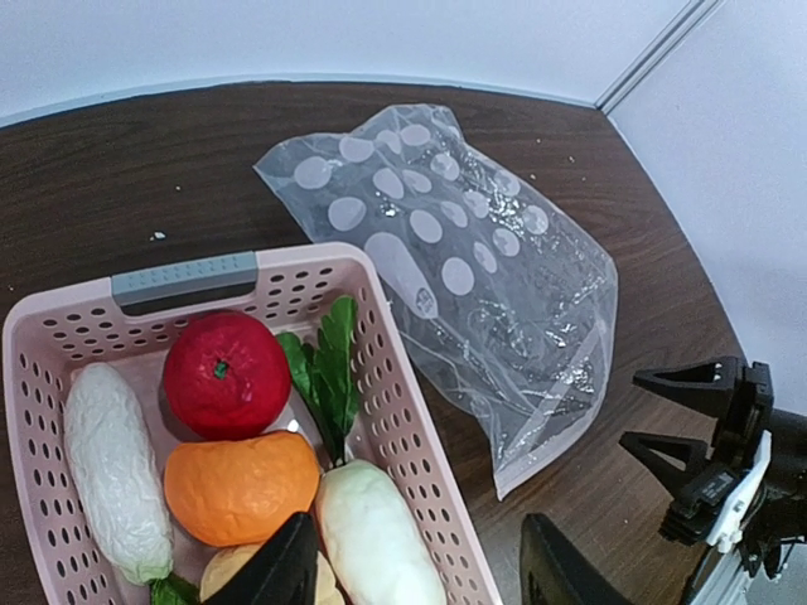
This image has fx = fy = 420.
<question>If the photo were rotated 90 degrees clockwise, which would be further left: the white radish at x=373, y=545 or the red fruit at x=228, y=377?</question>
<answer>The white radish</answer>
<question>If the image were mirrored left to right before planning, on which side, left or right, would the red fruit at x=228, y=377 appear?</question>
<answer>Right</answer>
<question>If the image were rotated a full 360 degrees, which side would the basket at x=66, y=328 be on, right or left?</question>
<answer>Left</answer>
<question>To keep a napkin apart from the red fruit at x=228, y=377, which side of the photo, left or right, should it be placed on?</question>
<answer>Right</answer>
<question>Suppose a haze effect is added that grows stronger toward the bottom of the picture; which of the red fruit at x=228, y=377 or the white radish looks hazier?</question>
<answer>The white radish</answer>
<question>Should a rope on the basket at x=66, y=328 be pulled leftwards to centre it in the frame?</question>
<answer>No</answer>
